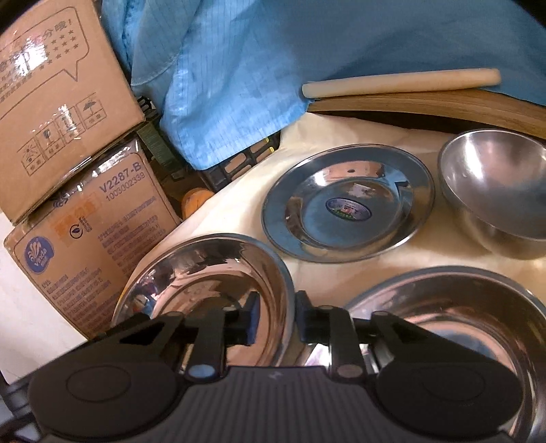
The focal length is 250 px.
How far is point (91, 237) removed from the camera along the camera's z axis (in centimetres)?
22.5

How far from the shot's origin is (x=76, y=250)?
215mm

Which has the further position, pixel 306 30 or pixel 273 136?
pixel 273 136

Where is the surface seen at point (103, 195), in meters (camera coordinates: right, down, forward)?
(-0.186, -0.044, 0.223)

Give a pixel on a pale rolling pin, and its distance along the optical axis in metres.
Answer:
(403, 83), 0.205 metres

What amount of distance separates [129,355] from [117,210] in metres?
0.24

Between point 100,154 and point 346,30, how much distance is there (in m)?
0.29

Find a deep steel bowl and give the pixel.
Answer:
(495, 191)

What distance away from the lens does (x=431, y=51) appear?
0.604 ft

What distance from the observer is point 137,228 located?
26.1 cm

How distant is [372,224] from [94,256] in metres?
0.29

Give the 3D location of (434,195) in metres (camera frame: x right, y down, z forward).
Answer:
(0.124, -0.033, 0.169)

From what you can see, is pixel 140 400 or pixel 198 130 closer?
pixel 140 400

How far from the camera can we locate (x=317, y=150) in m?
0.32

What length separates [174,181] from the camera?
289mm

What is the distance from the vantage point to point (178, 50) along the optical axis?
163 mm

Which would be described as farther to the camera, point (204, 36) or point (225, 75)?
point (225, 75)

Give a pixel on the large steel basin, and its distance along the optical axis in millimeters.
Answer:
(454,327), 113 millimeters

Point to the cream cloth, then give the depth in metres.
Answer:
(239,204), 0.269 metres

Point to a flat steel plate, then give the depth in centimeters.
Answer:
(348, 204), 23.0 centimeters

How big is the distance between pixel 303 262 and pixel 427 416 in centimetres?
16.7

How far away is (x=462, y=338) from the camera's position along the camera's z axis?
107 millimetres

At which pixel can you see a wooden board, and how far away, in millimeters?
(444, 106), 176 millimeters
